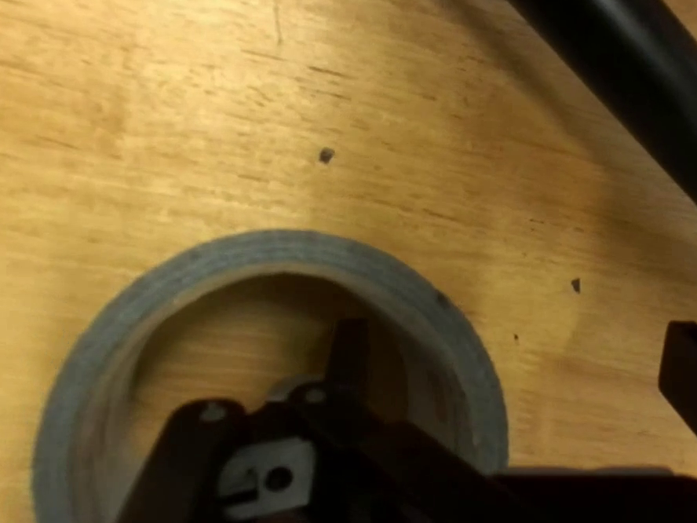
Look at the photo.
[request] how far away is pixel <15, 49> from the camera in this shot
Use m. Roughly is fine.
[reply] Looks like 0.15 meters.
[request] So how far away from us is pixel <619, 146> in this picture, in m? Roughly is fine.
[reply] Depth: 0.19 meters.
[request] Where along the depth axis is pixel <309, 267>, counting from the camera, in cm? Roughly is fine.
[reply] Somewhere near 11 centimeters.
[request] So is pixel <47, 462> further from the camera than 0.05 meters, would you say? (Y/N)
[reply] Y
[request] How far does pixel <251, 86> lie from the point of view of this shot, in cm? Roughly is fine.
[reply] Estimated at 16 centimeters.
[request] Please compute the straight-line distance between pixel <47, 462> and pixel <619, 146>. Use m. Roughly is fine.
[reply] About 0.18 meters apart.
